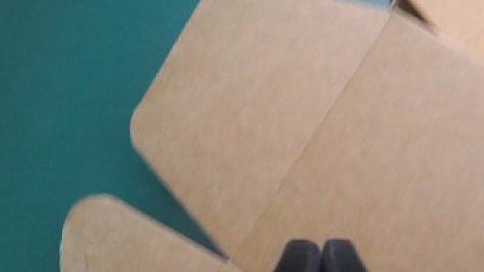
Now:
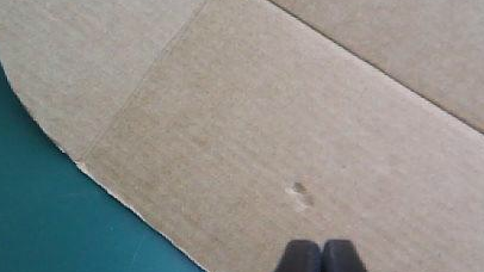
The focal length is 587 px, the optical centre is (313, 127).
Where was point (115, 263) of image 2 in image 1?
out of view
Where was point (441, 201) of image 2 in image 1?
out of view
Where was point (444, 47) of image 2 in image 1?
out of view
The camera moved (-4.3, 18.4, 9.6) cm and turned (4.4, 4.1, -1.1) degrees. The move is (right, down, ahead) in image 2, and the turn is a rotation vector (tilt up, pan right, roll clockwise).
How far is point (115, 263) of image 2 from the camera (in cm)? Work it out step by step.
Same point in image 1: out of view, so can't triangulate
Depth ≈ 22.2 cm
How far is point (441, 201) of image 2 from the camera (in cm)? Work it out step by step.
Same point in image 1: out of view, so can't triangulate
Depth ≈ 23.2 cm
